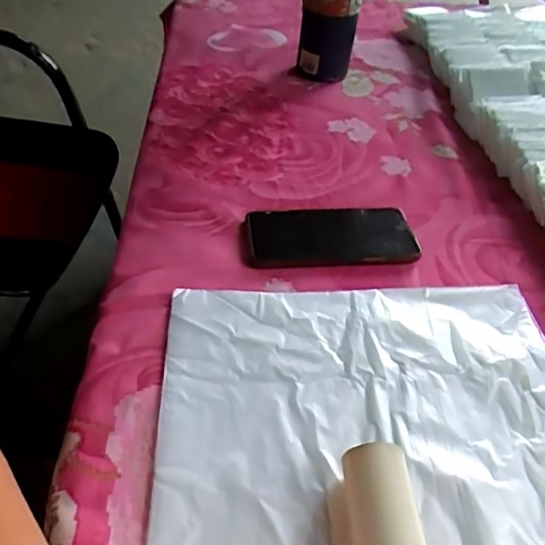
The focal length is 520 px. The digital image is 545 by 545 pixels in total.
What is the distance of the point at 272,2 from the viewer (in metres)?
0.821

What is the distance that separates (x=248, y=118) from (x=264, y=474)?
45.7 cm

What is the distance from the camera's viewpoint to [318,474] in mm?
340

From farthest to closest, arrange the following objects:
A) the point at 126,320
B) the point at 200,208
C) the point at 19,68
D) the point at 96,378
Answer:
the point at 19,68
the point at 200,208
the point at 126,320
the point at 96,378

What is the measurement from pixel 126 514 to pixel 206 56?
0.636m

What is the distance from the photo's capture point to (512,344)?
1.378 feet

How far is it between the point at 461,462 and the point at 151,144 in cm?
47.0

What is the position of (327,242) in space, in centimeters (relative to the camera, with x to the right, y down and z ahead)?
(5.2, -2.9, 49.2)

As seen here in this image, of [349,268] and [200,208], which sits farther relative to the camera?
[200,208]

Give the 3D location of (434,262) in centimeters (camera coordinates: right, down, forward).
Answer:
(15.5, -1.0, 49.5)

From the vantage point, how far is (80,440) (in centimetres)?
35.5

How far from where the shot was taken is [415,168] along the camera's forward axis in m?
0.603

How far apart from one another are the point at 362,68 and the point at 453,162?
23.9cm

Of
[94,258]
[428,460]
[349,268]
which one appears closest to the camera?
[428,460]

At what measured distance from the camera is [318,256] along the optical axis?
19.07 inches

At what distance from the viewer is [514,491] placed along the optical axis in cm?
33.4

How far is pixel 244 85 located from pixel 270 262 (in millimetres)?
336

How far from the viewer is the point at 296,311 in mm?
436

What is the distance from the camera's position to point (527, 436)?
0.365 metres

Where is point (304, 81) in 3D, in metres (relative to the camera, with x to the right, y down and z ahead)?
(0.045, -0.269, 0.731)

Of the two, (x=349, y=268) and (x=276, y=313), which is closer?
(x=276, y=313)

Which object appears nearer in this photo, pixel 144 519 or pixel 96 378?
pixel 144 519

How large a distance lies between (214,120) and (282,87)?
5.14 inches
